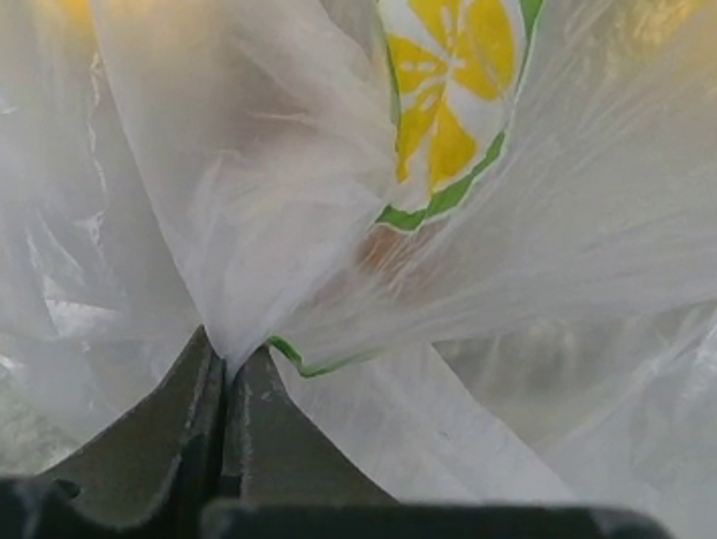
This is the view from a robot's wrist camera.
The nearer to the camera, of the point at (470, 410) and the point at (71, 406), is the point at (71, 406).
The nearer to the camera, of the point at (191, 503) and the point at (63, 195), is the point at (191, 503).
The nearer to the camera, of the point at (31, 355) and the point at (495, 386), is the point at (31, 355).
